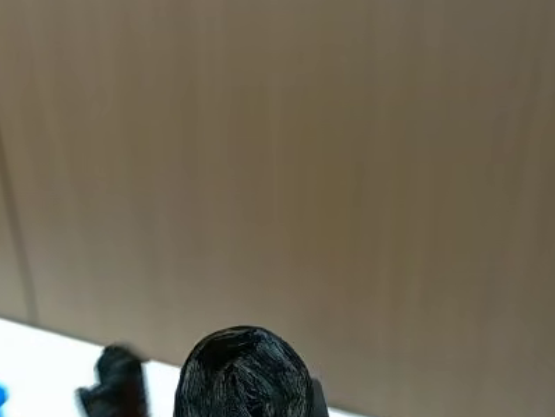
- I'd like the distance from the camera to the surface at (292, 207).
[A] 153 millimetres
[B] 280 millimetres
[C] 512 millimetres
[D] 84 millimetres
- [C] 512 millimetres
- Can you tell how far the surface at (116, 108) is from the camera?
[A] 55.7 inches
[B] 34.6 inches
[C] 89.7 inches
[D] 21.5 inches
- [D] 21.5 inches
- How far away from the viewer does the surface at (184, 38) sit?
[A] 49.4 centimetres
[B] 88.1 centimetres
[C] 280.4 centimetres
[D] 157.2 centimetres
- [A] 49.4 centimetres
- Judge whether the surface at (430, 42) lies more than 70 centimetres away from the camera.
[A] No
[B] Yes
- [A] No
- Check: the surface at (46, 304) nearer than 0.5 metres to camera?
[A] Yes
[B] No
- [B] No
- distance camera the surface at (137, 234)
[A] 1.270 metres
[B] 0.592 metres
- [B] 0.592 metres
